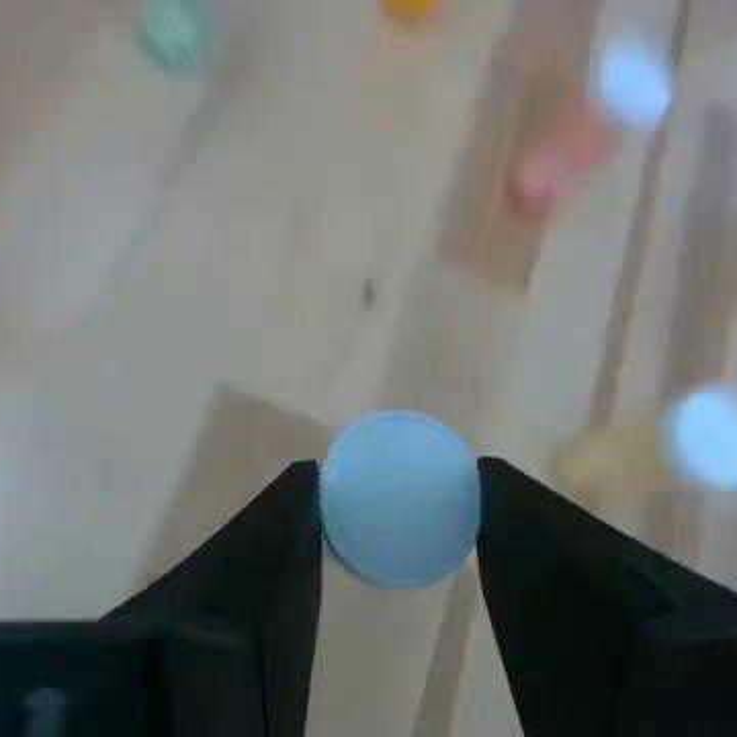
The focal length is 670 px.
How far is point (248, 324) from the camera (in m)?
0.22
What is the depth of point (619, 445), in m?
0.20
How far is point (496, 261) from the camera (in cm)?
25.0
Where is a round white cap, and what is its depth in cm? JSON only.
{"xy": [398, 478], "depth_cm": 10.3}
